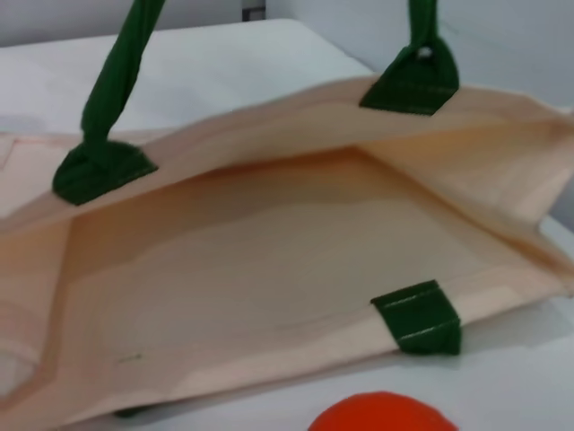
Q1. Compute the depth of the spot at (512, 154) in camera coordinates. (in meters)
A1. 0.345 meters.

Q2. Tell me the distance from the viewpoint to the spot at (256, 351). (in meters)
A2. I'd say 0.305 meters.

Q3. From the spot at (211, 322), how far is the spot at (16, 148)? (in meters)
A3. Approximately 0.279 meters.

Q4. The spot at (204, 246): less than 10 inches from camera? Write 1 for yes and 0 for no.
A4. 0

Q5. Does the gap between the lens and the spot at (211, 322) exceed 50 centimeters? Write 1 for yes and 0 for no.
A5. 0

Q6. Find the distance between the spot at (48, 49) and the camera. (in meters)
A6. Looks like 0.674 meters.

